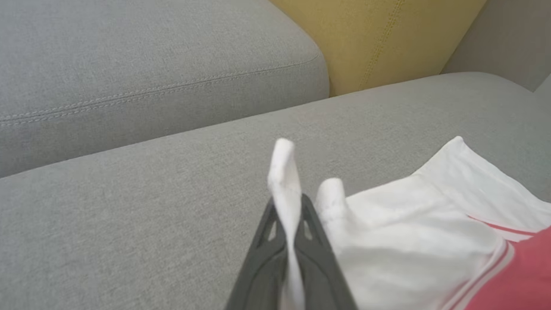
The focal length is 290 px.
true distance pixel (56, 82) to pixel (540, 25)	32.2 in
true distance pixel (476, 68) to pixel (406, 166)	21.6 in
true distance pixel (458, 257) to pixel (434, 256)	0.7 in
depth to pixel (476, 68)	26.0 in
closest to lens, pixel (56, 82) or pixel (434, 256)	Pixel (434, 256)
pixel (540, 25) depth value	21.5 in
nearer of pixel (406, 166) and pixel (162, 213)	Pixel (162, 213)
